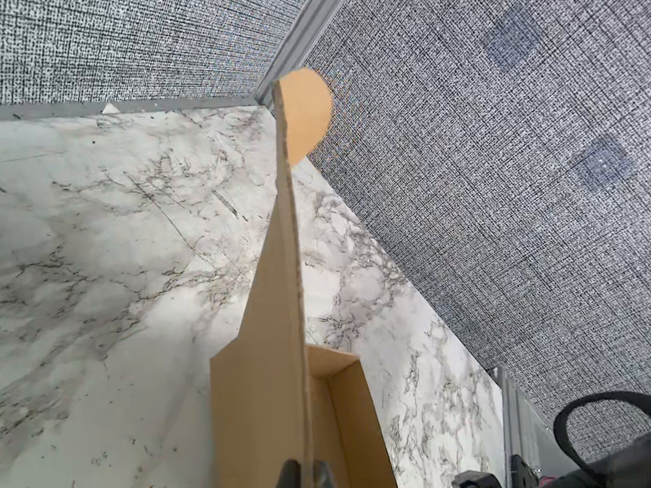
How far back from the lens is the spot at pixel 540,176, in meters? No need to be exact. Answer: 0.65 meters
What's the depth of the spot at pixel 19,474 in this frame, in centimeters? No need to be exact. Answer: 18 centimeters
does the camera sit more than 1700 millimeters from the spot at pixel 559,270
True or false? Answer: false
